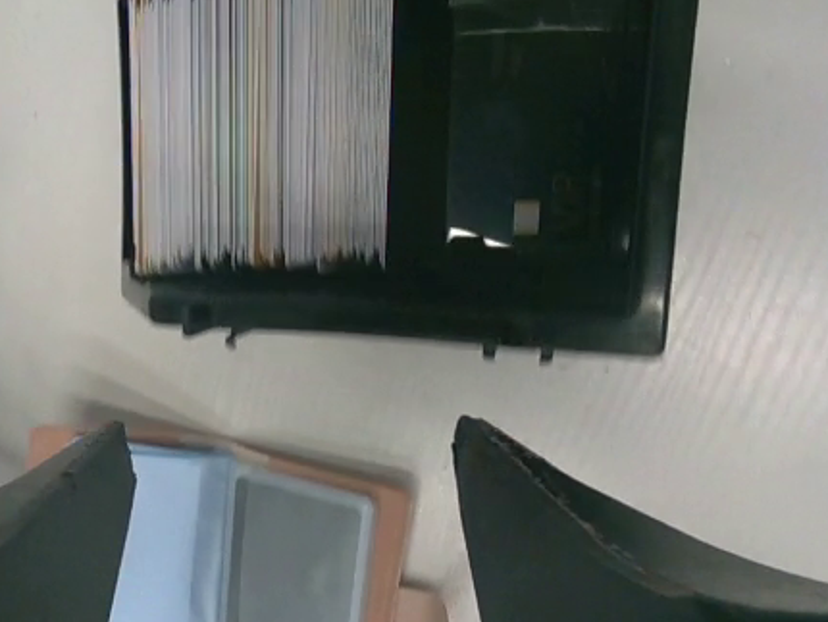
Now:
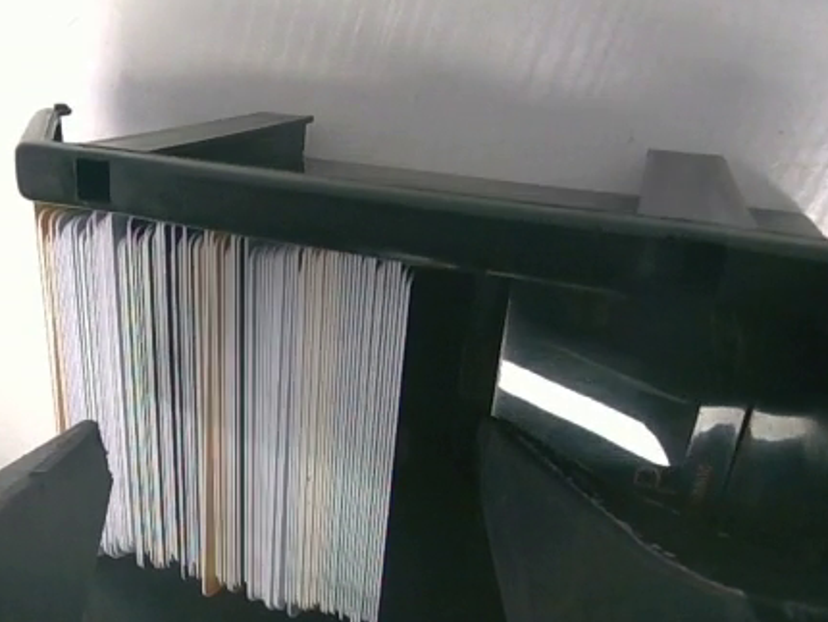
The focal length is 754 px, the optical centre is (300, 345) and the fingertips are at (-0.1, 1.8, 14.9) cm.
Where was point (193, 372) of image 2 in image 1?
[246, 85]
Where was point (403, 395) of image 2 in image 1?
[394, 51]
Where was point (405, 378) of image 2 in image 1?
[394, 36]
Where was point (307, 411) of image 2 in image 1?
[328, 90]
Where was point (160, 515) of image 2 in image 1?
[217, 209]
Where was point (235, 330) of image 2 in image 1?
[278, 42]
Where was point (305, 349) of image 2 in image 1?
[326, 41]
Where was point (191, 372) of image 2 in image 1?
[244, 86]
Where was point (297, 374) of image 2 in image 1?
[321, 63]
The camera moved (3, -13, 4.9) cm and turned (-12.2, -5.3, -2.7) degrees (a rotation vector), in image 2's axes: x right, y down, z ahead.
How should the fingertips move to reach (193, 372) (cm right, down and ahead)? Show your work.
Match in image 1: (246, 85)
Lens distortion: small
Without the rotation = (246, 85) rotated by (12.2, 5.3, 2.7) degrees = (332, -112)
Parallax in y = -112 − 372 = -484 px
Pixels from centre = -112 − 345 = -457 px
Depth = (focal length × move down − pixels from centre × move ahead) / parallax = (754 × (-13) − (-457) × 4.9) / (-484) = (-9802 − (-2239.3)) / (-484) = -7562.7 / (-484) = 15.6 cm
Right of the camera = (x − centre x) × depth / focal length = (193 − 300) × 15.6 / 754 = -2.2 cm
Down from the camera = (y − centre y) × depth / focal length = (372 − 345) × 15.6 / 754 = 0.6 cm
Offset = (right, down, depth) − fingertips = (-2.2, 0.6, 15.6) − (-0.1, 1.8, 14.9) = (-2.1, -1.2, 0.7) cm
Between the fingers? maybe
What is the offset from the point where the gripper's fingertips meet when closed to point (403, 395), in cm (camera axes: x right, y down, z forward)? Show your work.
Match in image 1: (394, 51)
Lens distortion: small
Without the rotation = (394, 51) rotated by (12.2, 5.3, 2.7) degrees = (502, -154)
Parallax in y = -154 − 395 = -549 px
Pixels from centre = -154 − 345 = -499 px
Depth = (focal length × move down − pixels from centre × move ahead) / parallax = (754 × (-13) − (-499) × 4.9) / (-549) = (-9802 − (-2445.1)) / (-549) = -7356.9 / (-549) = 13.4 cm
Right of the camera = (x − centre x) × depth / focal length = (403 − 300) × 13.4 / 754 = 1.8 cm
Down from the camera = (y − centre y) × depth / focal length = (395 − 345) × 13.4 / 754 = 0.9 cm
Offset = (right, down, depth) − fingertips = (1.8, 0.9, 13.4) − (-0.1, 1.8, 14.9) = (1.9, -0.9, -1.5) cm
Between the fingers? maybe
